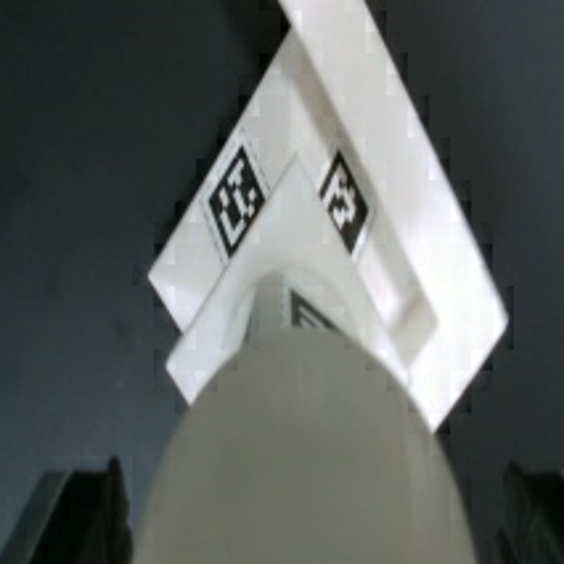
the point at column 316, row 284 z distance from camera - 12.3 centimetres
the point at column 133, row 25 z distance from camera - 17.7 centimetres
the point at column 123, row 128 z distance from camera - 18.4 centimetres
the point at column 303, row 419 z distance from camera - 6.9 centimetres
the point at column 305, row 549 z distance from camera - 6.2 centimetres
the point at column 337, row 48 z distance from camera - 15.0 centimetres
